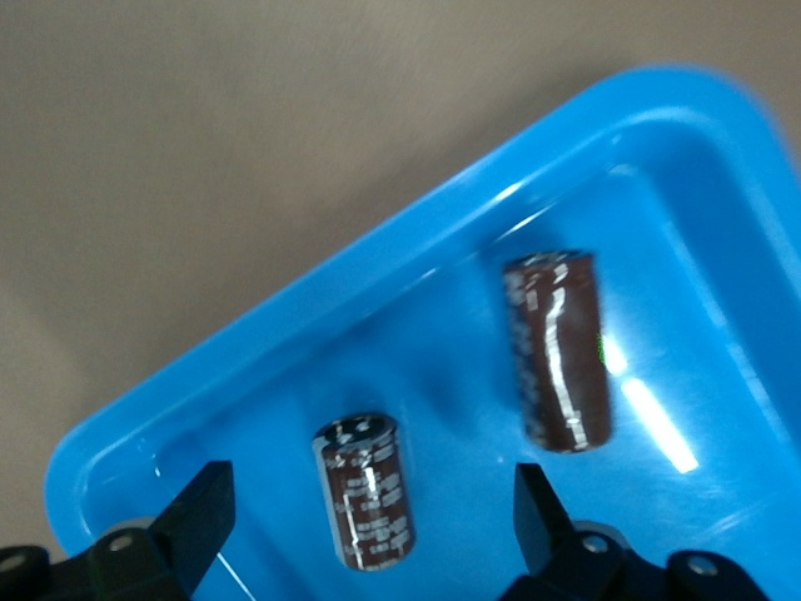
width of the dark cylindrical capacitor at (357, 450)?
approx. 3 centimeters
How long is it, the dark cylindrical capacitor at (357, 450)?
approx. 5 centimeters
